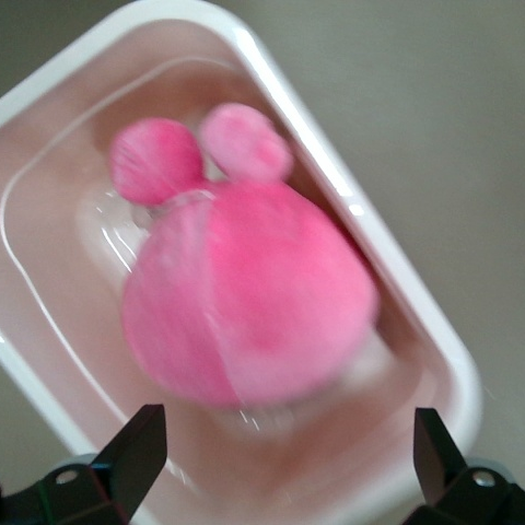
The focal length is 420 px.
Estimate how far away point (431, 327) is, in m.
0.267
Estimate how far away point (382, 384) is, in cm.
37.8
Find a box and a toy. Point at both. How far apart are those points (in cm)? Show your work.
Box: at (330, 186), depth ~ 25.8 cm
Toy: at (243, 305), depth ~ 23.6 cm
Difference in the image plane ~ 8.6 cm
Depth difference = 25.8 - 23.6 = 2.2 cm
Straight-line distance = sqrt(difference in the image plane**2 + depth difference**2) = sqrt(8.6**2 + 2.2**2) = 8.9 cm
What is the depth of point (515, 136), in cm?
37.5
